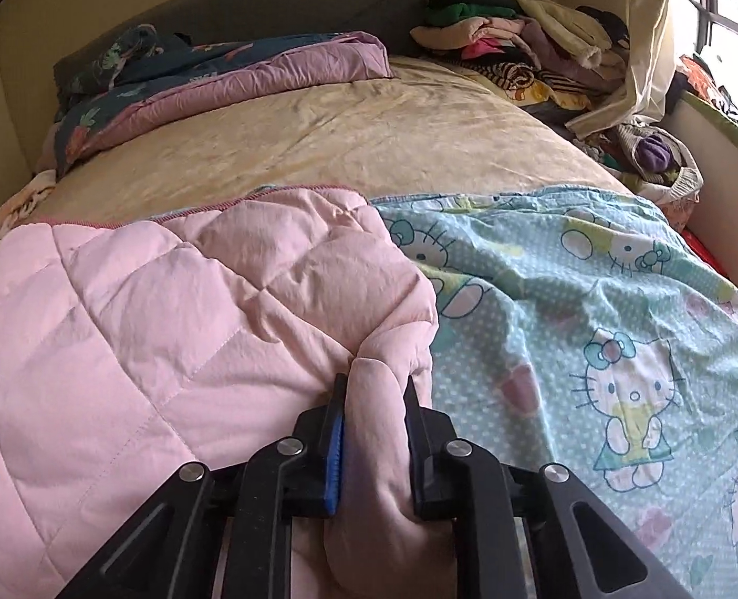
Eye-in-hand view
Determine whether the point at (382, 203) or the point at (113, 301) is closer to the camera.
point at (113, 301)
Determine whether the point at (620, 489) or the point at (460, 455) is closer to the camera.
point at (460, 455)
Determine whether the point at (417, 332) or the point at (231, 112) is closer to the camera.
point at (417, 332)
